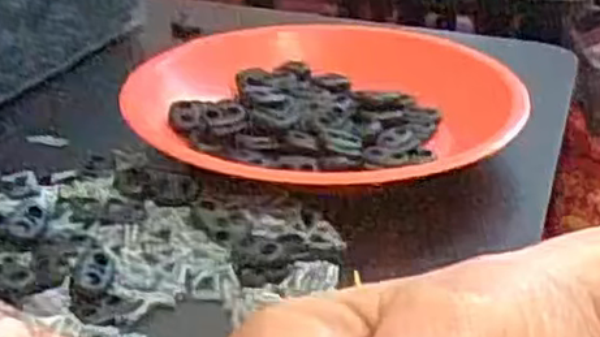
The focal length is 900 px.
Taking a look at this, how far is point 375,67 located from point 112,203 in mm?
185

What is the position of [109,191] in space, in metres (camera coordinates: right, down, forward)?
(-0.081, 0.010, 0.392)

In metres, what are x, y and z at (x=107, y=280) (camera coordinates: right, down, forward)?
(-0.071, 0.042, 0.338)

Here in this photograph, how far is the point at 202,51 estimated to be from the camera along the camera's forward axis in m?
0.497

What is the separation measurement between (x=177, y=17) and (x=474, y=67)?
21.8cm

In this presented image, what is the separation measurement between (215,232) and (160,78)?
13.2 centimetres

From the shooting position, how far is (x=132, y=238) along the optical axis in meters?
0.367

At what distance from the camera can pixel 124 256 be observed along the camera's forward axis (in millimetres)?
357

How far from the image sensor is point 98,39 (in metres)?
0.557

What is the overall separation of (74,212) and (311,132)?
0.114 m

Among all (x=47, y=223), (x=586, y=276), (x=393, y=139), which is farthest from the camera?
(x=393, y=139)

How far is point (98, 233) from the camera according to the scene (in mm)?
369

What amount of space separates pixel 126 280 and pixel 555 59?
354 mm

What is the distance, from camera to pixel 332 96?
465 mm

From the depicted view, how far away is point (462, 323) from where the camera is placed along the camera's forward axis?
170 mm

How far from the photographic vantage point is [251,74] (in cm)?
50.5

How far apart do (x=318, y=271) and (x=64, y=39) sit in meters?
0.256

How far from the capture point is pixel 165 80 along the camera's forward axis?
47.0 cm

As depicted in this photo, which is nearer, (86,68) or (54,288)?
(54,288)

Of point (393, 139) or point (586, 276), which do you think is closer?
point (586, 276)

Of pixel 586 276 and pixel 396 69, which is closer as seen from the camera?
pixel 586 276

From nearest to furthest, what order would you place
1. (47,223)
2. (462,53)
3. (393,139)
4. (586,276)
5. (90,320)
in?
(586,276)
(90,320)
(47,223)
(393,139)
(462,53)

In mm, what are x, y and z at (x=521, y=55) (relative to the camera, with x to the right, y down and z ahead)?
(146, -75, 585)
